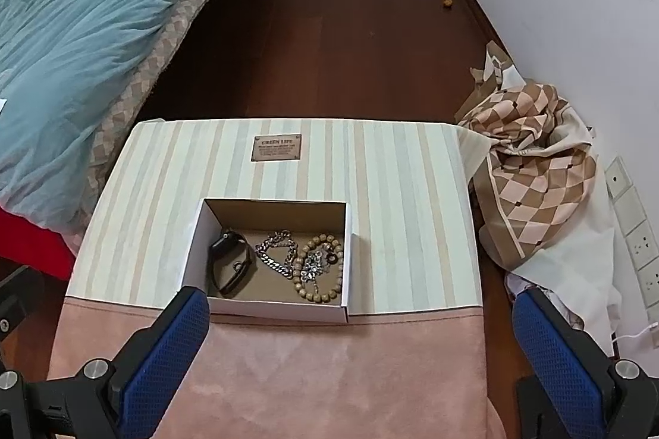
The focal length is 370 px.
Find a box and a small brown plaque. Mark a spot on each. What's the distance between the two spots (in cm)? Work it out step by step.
Box: at (275, 306), depth ≈ 34.7 cm
Small brown plaque: at (268, 147), depth ≈ 54.6 cm
Offset across the image ≈ 18.6 cm
Depth offset = 54.6 − 34.7 = 19.9 cm
Distance = √(offset across the image² + depth offset²) = √(18.6² + 19.9²) = 27.2 cm
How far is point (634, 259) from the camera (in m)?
0.643
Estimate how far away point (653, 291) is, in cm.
56.7
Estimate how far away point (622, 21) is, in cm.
61.9
